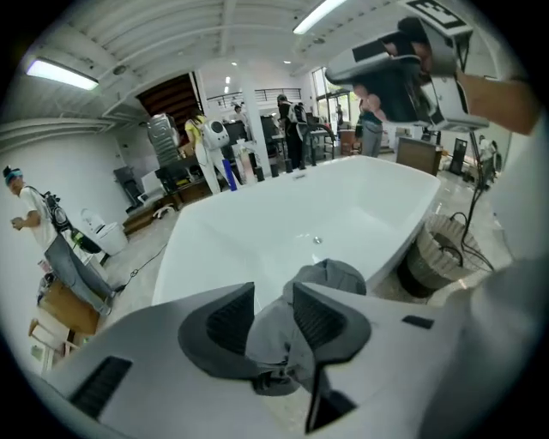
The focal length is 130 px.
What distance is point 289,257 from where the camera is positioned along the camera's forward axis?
87.3 cm

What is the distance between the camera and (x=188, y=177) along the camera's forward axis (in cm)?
241.1

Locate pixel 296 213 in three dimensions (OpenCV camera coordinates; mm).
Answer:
(158, -39, 920)

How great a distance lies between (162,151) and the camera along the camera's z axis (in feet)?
6.925

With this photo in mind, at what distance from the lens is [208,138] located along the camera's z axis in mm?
1502

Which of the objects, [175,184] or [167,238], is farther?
[175,184]

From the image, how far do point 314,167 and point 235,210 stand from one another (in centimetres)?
61.4

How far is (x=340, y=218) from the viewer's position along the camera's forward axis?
106.5cm

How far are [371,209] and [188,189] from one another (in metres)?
3.135

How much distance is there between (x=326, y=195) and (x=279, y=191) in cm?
40.9

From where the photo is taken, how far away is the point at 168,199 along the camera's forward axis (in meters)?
2.319

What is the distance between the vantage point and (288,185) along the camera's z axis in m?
0.824

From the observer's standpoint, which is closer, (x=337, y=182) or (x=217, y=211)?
(x=217, y=211)

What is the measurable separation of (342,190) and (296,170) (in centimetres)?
46.9

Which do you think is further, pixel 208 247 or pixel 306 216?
pixel 306 216

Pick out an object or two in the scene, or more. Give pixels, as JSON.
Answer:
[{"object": "cloth", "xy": [333, 279]}]

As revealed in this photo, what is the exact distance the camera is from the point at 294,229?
3.153 ft

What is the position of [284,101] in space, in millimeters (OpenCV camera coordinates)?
(199, -2338, 2041)
